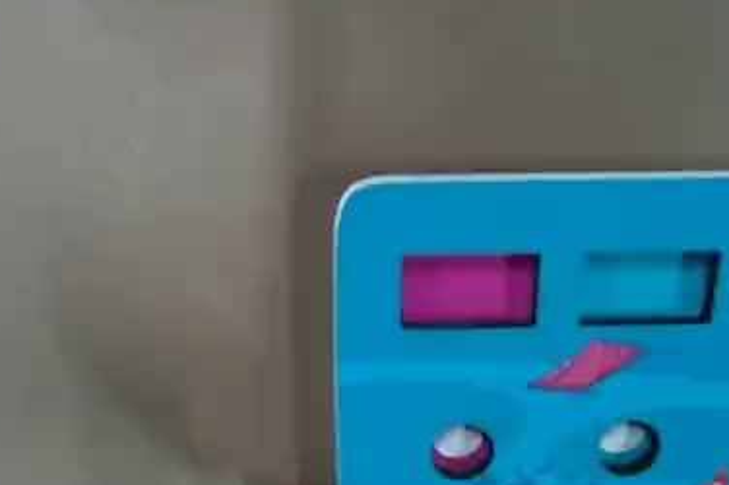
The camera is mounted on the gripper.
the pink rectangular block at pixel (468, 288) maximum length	25 millimeters.
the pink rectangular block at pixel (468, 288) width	13 millimeters.
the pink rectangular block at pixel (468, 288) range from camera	139 millimeters.
